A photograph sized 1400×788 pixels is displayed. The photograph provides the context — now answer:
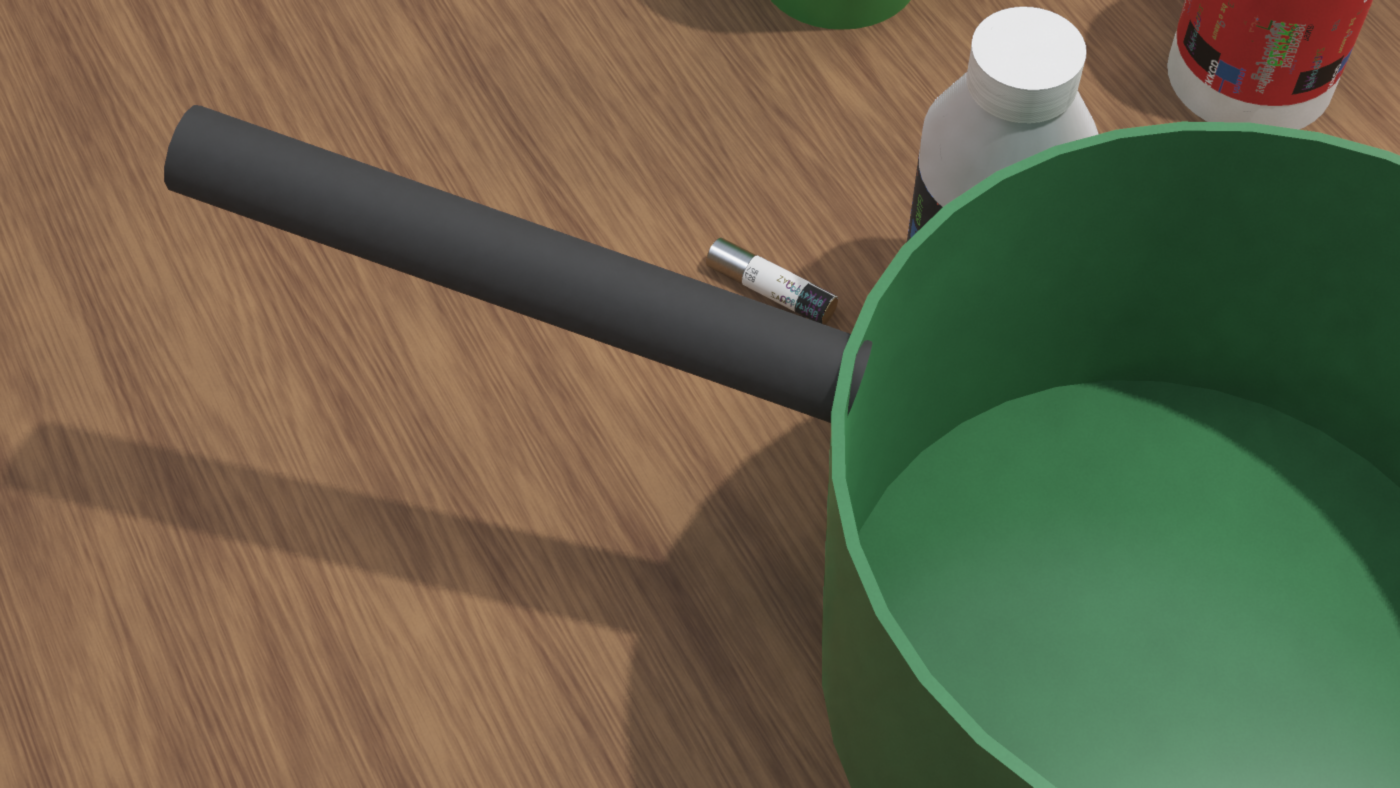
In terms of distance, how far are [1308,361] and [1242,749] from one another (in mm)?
116

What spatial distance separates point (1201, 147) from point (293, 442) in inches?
10.97

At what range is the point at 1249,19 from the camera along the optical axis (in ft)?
1.829

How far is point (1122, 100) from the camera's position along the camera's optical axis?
60.6 cm

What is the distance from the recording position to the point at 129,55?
624 millimetres

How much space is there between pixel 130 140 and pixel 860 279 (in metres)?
0.256

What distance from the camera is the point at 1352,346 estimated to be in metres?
0.494

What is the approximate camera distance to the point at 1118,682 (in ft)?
1.583

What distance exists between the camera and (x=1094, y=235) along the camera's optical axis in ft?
1.564

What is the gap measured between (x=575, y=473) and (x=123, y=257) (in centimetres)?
17.4

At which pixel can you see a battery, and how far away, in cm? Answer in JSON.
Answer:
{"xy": [771, 281], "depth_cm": 55.3}

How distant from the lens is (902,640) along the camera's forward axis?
369 mm

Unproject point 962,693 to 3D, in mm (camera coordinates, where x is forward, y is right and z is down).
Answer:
(481, 72, 83)

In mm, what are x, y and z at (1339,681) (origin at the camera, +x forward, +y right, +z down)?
(482, 177, 79)

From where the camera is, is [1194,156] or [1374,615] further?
[1374,615]

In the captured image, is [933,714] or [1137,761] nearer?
[933,714]

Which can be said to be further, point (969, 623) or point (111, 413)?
point (111, 413)

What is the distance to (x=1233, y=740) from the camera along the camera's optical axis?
1.551 feet
